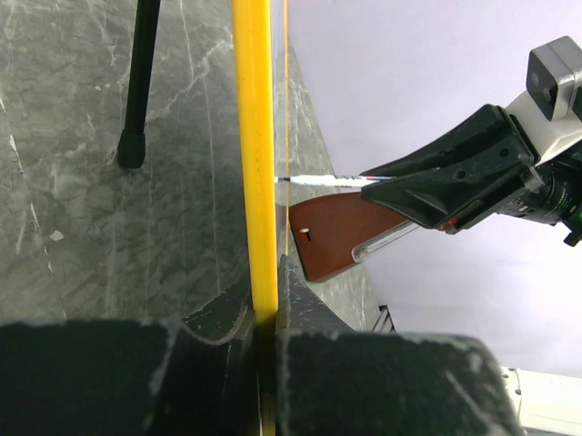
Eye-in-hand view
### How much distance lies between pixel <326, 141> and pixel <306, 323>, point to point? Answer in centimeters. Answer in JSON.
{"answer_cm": 73.5}

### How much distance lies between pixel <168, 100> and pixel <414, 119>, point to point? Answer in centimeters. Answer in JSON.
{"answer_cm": 52.5}

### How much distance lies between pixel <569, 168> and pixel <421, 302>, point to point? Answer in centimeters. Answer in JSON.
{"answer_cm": 47.3}

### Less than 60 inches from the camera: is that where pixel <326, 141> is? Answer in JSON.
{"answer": true}

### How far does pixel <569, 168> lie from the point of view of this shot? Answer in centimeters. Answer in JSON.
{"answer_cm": 31.8}

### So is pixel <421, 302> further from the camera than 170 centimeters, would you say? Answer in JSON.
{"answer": false}

